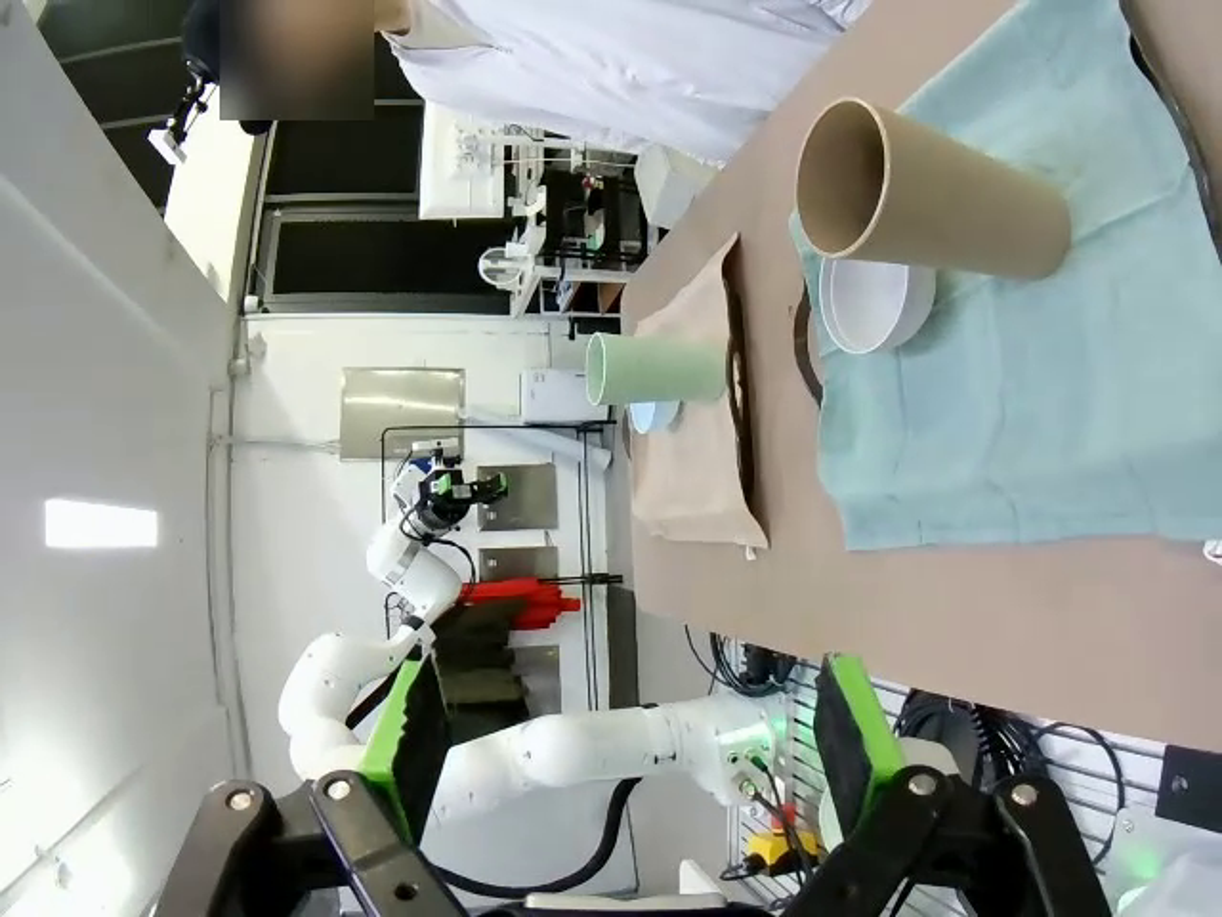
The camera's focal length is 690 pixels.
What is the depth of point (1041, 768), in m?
0.513
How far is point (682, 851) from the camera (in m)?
3.346
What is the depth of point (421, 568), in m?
1.142
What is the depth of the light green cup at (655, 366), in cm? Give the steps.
True size ≈ 7.6 cm
Edge pixels: (655, 337), (655, 400)
Size in pixels = 400 - 337 = 63 px
Distance from the camera = focal length · true size / size in pixels = 690 · 7.6 / 63 = 83.2 cm
